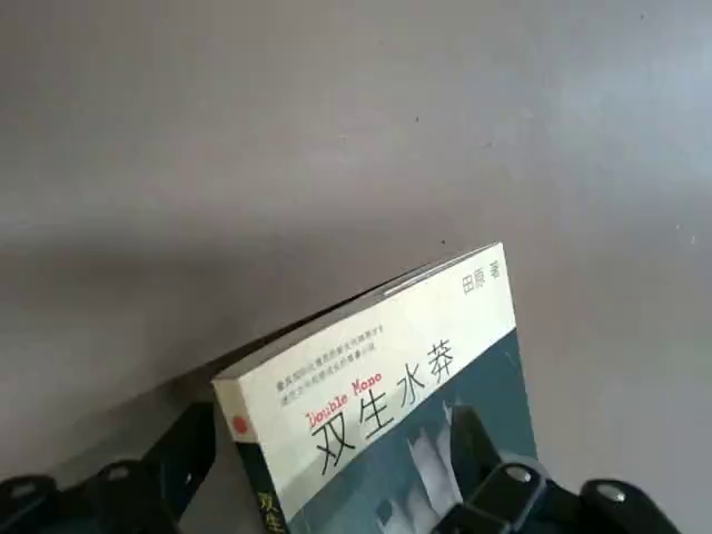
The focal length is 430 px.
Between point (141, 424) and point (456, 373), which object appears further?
point (456, 373)

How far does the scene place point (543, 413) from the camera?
281 millimetres

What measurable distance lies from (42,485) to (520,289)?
245 millimetres

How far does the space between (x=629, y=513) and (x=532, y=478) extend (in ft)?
0.060

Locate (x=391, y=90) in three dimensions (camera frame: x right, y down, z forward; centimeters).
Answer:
(1.6, -8.8, 20.7)

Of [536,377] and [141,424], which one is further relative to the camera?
[536,377]

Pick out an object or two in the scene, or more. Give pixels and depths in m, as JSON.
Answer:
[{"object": "tan title strip", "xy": [378, 366], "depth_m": 0.170}]

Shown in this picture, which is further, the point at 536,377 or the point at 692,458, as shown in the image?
the point at 692,458

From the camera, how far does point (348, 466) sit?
0.156 meters

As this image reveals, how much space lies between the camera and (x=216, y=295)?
6.26 inches

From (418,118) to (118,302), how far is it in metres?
0.160

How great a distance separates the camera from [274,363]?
0.137 m

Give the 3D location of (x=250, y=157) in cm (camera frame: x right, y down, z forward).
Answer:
(-4.1, -4.5, 16.6)

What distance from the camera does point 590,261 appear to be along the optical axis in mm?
317

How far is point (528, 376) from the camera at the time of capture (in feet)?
0.893

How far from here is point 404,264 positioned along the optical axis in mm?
213

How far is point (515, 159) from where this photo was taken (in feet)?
0.867

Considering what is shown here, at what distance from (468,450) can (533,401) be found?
7.18 inches
